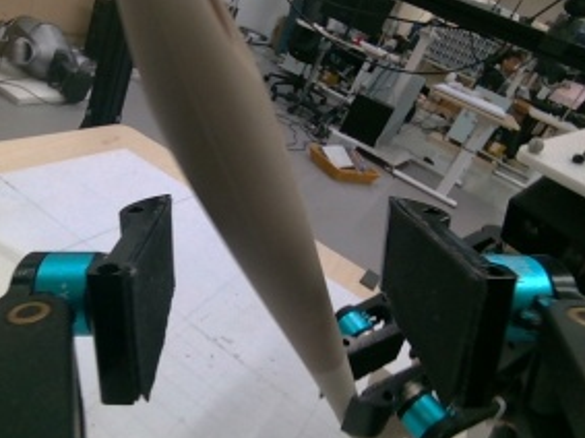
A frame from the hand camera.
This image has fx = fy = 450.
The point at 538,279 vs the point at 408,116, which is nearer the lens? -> point at 538,279
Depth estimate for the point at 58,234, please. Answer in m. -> 0.39
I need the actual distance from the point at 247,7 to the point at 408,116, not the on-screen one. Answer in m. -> 1.96
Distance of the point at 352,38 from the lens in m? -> 4.08
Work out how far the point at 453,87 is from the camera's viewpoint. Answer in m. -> 3.69
